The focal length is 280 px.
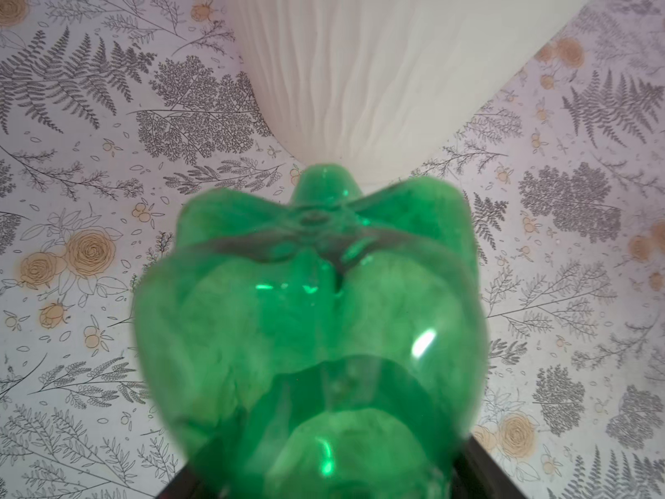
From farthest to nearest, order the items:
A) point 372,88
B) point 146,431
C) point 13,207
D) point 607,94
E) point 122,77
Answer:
point 607,94
point 122,77
point 13,207
point 146,431
point 372,88

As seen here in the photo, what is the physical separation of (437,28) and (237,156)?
21.6cm

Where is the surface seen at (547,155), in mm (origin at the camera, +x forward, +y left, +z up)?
(320, -251, 101)

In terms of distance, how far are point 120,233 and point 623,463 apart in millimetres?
536

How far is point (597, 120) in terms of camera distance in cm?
33.6

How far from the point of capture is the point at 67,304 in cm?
24.7

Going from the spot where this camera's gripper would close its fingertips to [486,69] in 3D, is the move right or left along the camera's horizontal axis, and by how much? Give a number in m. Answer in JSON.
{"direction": "right", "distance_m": 0.078}

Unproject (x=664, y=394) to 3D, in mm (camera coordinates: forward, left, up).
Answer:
(282, -362, -147)

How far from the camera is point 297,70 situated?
16.7 centimetres

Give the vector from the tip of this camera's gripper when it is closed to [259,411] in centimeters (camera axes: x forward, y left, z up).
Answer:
(0.2, 2.8, 0.4)

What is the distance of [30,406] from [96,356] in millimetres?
58

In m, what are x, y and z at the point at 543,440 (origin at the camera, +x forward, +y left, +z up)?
(0.262, -0.211, -0.178)

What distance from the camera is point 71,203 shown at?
0.861 ft

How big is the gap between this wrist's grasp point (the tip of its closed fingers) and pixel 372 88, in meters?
0.152

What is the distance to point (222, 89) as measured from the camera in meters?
0.295

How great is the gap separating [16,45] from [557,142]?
0.565 metres

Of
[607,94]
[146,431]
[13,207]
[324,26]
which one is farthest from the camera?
[607,94]

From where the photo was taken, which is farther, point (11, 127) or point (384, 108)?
point (11, 127)

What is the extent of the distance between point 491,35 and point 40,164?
360 mm

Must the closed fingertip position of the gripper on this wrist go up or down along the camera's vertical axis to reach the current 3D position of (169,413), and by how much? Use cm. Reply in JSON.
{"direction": "down", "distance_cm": 6.0}

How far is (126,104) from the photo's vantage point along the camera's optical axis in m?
0.283

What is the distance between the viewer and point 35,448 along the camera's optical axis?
0.740 feet

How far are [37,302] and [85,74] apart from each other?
0.666ft

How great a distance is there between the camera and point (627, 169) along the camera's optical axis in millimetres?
327

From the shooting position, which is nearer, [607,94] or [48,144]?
[48,144]

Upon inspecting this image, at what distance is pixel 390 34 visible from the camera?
0.403ft
